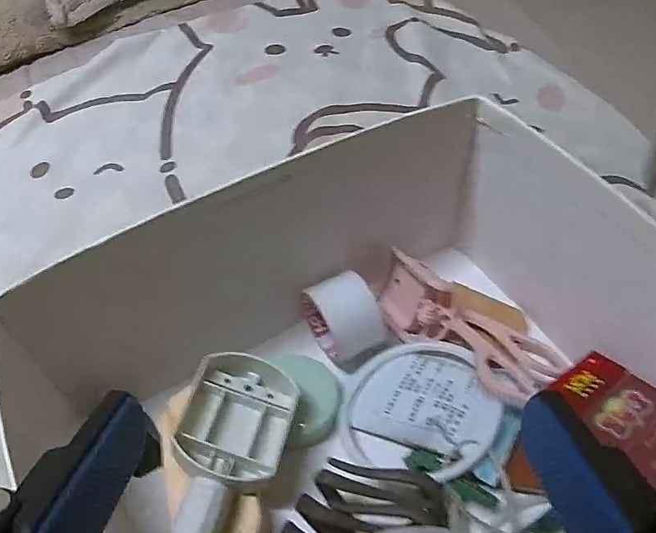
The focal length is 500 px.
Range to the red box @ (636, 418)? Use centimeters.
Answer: The range from the camera to the red box @ (636, 418) is 19.9cm.
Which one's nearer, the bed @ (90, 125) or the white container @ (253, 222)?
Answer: Of the bed @ (90, 125) and the white container @ (253, 222), the one in front from the camera's view is the white container.
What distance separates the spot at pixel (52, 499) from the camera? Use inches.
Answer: From where the picture was taken, the spot at pixel (52, 499) is about 2.8in away.
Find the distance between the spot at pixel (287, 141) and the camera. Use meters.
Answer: From the viewpoint of this photo, the spot at pixel (287, 141) is 0.406m away.
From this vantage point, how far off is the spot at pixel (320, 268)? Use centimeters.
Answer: The spot at pixel (320, 268) has a depth from the camera of 26.9cm.
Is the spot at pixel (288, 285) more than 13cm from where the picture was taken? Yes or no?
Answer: Yes
